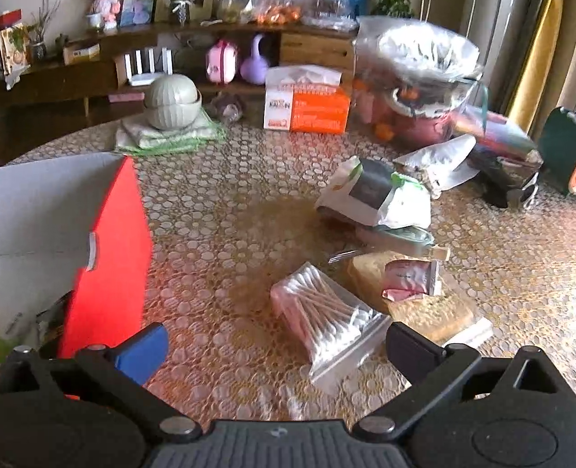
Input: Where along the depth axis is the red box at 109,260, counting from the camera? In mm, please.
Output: about 202 millimeters
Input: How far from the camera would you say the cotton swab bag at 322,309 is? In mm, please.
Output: about 262 millimeters
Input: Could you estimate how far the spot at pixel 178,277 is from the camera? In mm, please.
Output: about 301 millimeters
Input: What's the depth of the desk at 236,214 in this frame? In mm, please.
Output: about 373 millimeters
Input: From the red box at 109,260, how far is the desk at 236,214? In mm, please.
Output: about 186 millimeters
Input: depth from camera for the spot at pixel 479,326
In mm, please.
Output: about 265 millimeters
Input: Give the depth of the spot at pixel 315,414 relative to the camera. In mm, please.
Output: about 219 millimeters
